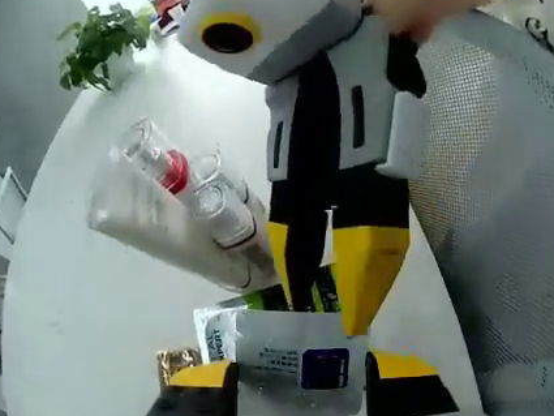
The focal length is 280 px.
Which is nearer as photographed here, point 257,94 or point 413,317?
point 413,317

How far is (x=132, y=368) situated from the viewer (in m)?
0.266

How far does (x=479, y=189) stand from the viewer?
0.202 metres

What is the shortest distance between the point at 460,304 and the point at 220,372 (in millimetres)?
225

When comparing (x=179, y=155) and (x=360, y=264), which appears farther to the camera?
(x=179, y=155)

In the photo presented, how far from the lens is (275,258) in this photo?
144 mm

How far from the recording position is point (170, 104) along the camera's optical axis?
1.733ft

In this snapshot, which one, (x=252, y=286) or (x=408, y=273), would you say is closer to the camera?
(x=408, y=273)

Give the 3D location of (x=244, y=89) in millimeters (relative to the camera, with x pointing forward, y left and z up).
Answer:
(445, 59, 206)

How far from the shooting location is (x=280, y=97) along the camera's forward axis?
0.147 metres

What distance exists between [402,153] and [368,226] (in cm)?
2.8

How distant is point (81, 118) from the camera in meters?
0.870

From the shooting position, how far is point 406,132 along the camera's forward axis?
0.084 meters

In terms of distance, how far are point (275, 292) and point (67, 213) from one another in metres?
0.575

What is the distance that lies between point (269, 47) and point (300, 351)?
5.52 inches

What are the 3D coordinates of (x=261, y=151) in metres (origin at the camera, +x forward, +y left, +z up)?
(0.348, 0.021, 0.072)

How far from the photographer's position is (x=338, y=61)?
105 mm

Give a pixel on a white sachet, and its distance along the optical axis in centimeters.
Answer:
[296,365], 11.3 centimeters
